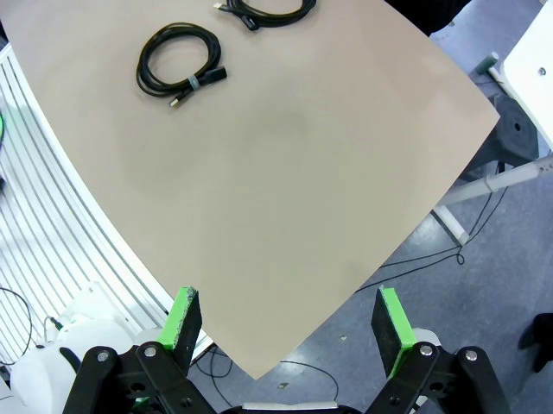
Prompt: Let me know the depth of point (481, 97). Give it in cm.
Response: About 44.7 cm.

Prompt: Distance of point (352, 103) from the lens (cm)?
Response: About 43.5 cm.

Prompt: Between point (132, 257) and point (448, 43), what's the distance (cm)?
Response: About 190.6 cm.

